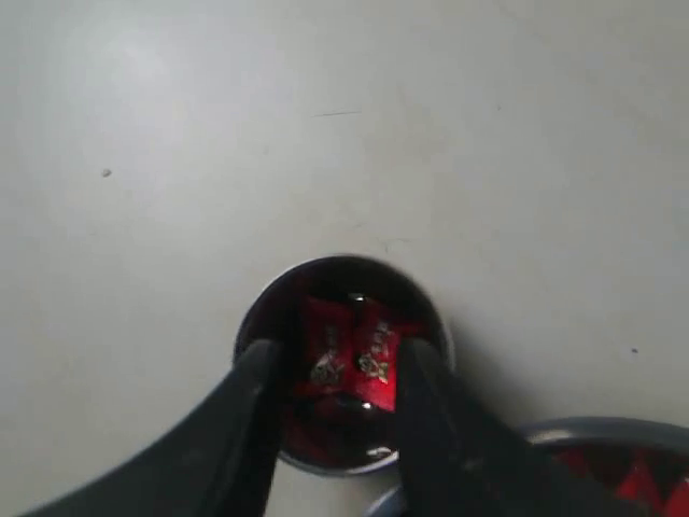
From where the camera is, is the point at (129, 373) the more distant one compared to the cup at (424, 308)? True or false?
True.
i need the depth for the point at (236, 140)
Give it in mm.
260 mm.
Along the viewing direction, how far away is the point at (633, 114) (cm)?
23.6 cm.
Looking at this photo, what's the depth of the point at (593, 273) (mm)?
228 mm.
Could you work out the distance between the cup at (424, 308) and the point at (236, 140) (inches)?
5.5 in.
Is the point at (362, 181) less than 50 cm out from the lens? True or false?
True.
